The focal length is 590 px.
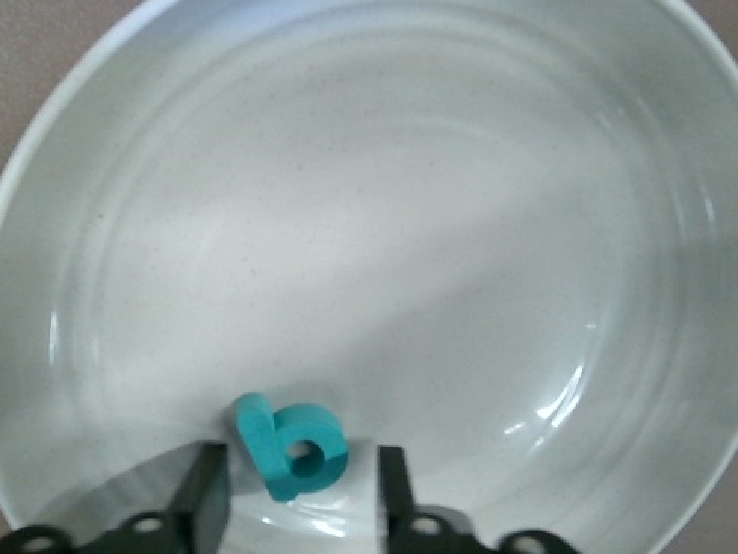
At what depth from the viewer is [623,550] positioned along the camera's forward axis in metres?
0.183

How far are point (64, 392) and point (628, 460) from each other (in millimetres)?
162

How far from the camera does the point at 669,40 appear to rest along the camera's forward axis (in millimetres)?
132

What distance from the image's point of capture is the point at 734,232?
0.156m

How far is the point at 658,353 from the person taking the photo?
175mm

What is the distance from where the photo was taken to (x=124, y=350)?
0.138 metres

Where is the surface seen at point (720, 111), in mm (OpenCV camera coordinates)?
(83, -39, 140)

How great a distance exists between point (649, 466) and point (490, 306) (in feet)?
0.249

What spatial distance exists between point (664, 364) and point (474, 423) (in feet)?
0.193

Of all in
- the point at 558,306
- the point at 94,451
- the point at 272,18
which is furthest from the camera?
the point at 558,306

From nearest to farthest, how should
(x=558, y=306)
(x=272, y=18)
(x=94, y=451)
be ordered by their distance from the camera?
(x=272, y=18) → (x=94, y=451) → (x=558, y=306)

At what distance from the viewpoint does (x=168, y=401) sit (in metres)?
0.147

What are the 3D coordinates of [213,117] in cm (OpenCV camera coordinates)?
(-3.4, -3.5, 12.6)

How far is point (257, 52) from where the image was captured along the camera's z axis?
0.122m

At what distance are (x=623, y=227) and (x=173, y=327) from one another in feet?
0.399

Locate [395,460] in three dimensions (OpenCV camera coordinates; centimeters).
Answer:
(0.6, 4.6, 14.7)

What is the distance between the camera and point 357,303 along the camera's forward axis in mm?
153

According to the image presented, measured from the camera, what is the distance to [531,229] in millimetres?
157

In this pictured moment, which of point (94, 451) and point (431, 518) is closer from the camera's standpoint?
point (431, 518)

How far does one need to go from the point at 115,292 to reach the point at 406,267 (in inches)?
2.80

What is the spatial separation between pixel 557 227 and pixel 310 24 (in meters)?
0.083

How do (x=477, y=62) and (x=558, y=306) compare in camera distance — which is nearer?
(x=477, y=62)

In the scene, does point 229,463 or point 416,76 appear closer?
point 416,76
